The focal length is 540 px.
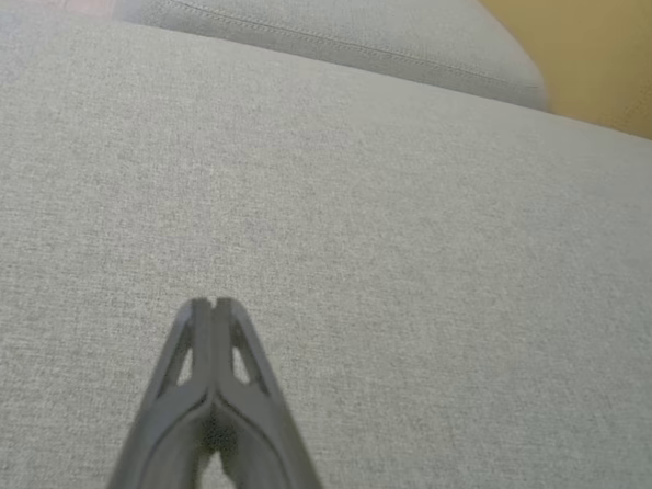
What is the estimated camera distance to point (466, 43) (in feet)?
2.400

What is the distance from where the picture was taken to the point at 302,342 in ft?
0.738

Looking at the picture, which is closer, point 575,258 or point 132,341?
point 132,341

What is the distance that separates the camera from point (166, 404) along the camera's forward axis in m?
0.074

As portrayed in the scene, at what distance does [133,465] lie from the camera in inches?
2.48

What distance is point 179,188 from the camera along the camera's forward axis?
0.264 meters

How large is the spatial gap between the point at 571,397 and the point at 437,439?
77 mm

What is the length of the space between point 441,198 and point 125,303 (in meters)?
0.203

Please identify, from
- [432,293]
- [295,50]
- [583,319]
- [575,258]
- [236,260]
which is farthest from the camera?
[295,50]

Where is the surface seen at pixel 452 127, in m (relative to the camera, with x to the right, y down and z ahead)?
(0.090, -0.086, 0.426)

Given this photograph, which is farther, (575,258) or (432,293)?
(575,258)

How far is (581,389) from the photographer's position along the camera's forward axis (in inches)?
10.54

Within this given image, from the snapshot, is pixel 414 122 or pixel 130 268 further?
pixel 414 122

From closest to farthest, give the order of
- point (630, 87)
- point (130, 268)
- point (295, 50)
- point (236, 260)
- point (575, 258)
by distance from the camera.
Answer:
1. point (130, 268)
2. point (236, 260)
3. point (575, 258)
4. point (295, 50)
5. point (630, 87)

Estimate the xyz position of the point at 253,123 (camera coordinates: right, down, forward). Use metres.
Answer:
(-0.045, -0.075, 0.332)

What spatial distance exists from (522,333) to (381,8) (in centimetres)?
53.8

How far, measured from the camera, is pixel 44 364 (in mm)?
175

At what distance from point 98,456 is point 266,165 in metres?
0.185

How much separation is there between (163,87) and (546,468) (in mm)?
288

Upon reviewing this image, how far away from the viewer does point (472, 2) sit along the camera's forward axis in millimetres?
881

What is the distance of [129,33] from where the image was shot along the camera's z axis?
396 mm

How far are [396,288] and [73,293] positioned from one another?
14.9cm

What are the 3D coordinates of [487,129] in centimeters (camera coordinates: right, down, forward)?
(12.0, -8.7, 44.6)
